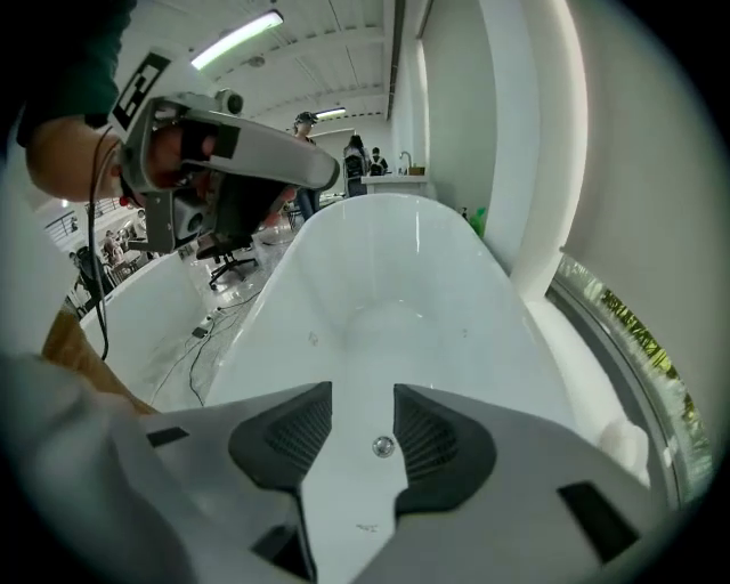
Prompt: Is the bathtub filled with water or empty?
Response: The bathtub appears to be empty.

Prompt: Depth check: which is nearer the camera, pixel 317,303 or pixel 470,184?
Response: pixel 317,303

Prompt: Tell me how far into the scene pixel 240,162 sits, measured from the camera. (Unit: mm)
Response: 67

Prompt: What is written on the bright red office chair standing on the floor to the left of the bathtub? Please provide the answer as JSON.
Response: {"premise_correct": false, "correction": "The office chair to the left of the bathtub is black, not bright red, and no writing is visible on it."}

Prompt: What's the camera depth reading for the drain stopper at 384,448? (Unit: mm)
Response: 445

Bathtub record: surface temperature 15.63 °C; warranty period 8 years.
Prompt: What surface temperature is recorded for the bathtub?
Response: 15.63 °C

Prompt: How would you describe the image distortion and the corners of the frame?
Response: Strong fisheye distortion with dark corners

